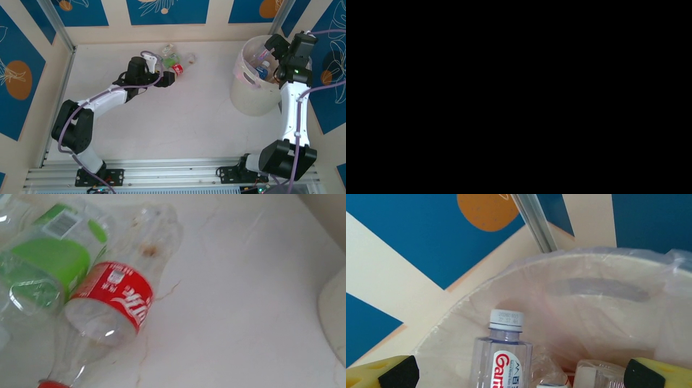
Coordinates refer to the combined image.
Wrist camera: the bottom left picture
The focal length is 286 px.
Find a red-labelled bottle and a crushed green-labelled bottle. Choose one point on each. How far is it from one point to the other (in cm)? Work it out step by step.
Red-labelled bottle: pixel (109, 313), depth ≈ 21.6 cm
Crushed green-labelled bottle: pixel (51, 259), depth ≈ 21.9 cm
Gap in the image plane ≈ 6.3 cm
Depth gap = 21.9 - 21.6 = 0.3 cm
Total distance = sqrt(gap in the image plane^2 + depth gap^2) = sqrt(6.3^2 + 0.3^2) = 6.3 cm
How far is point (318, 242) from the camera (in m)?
0.561
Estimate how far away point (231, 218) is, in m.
0.463
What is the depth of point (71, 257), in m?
0.230
